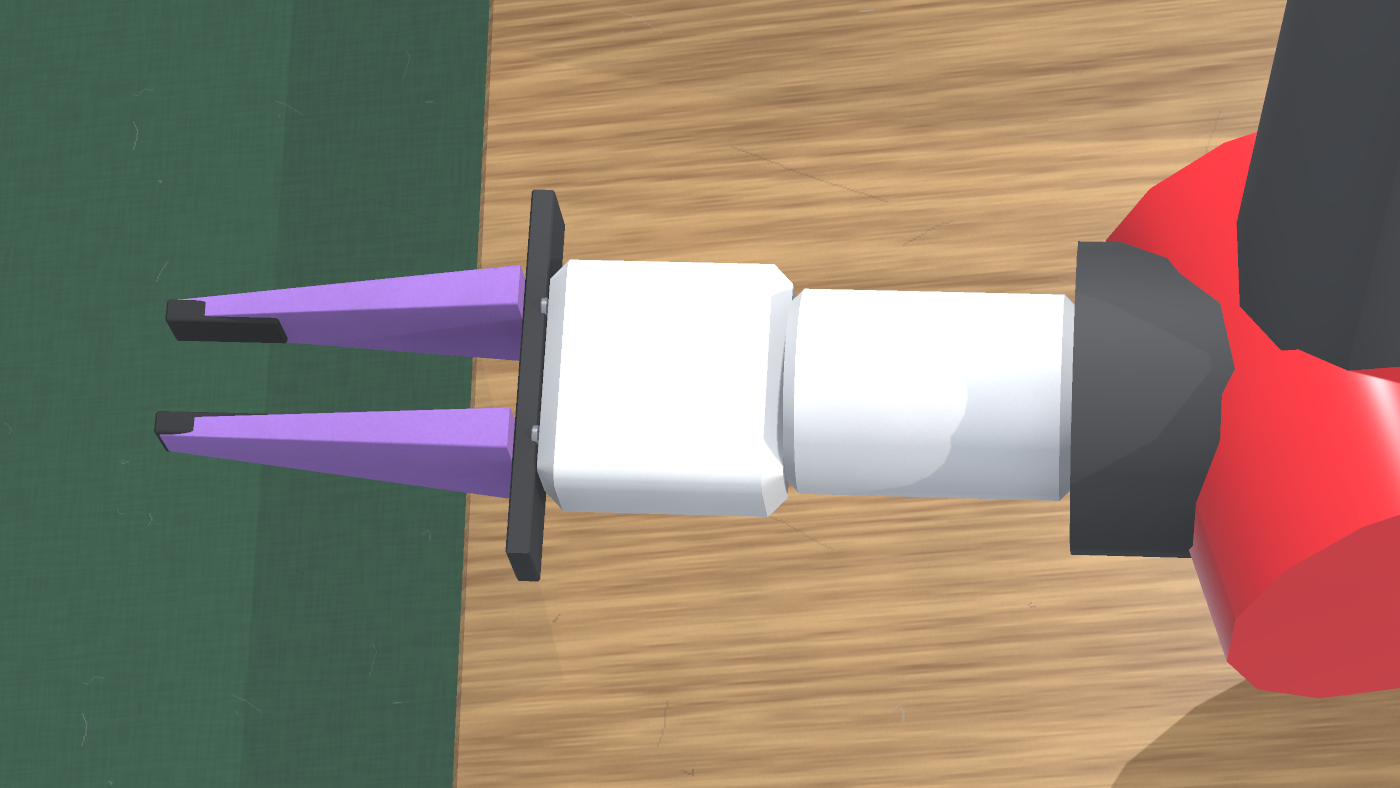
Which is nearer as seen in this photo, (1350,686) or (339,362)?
(1350,686)

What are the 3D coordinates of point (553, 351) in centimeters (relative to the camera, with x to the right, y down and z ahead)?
(-3.7, -1.1, 113.7)

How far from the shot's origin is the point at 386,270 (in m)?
2.284

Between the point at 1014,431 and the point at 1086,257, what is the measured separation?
4.7cm

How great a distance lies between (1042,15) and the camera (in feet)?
4.526

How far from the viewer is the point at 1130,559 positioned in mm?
1294

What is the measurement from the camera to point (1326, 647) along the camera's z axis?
3.648ft

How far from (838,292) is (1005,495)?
0.215 ft

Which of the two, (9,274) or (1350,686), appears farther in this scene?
(9,274)

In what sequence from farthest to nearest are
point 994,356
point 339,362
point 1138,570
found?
1. point 339,362
2. point 1138,570
3. point 994,356

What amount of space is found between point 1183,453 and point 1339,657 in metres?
0.070

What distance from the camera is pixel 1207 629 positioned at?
4.197ft

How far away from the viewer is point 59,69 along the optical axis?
7.828 ft

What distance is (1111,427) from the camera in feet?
3.592

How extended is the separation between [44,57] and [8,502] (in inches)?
10.17

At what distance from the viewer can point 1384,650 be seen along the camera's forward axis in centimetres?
112.2

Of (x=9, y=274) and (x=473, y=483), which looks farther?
(x=9, y=274)

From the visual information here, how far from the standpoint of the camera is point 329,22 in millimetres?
2358

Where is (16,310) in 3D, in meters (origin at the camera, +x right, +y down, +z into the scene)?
(-0.350, -0.043, 2.326)

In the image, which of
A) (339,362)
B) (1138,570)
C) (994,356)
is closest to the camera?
(994,356)

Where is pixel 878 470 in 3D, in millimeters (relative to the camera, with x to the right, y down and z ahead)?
(44, 19, 1121)

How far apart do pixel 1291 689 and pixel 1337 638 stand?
26 millimetres

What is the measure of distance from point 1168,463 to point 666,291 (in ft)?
0.443
